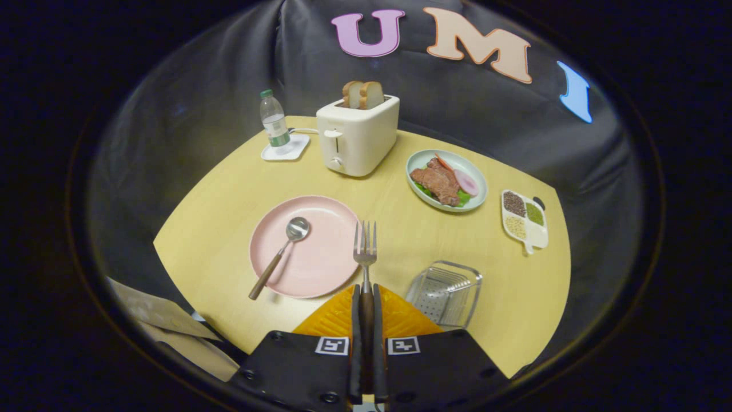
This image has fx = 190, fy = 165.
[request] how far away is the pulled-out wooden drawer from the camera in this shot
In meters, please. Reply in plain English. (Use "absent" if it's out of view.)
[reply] absent
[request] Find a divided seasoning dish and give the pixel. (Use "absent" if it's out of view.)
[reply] <524, 220>
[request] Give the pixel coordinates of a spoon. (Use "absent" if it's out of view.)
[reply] <279, 256>
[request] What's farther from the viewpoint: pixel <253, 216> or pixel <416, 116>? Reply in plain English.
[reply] Pixel <416, 116> is deeper.
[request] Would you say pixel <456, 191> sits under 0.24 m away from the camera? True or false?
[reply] false
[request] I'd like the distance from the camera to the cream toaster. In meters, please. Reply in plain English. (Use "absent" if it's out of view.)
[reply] I'd estimate 0.333 m.
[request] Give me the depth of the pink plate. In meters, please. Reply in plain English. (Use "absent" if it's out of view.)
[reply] Estimated at 0.302 m.
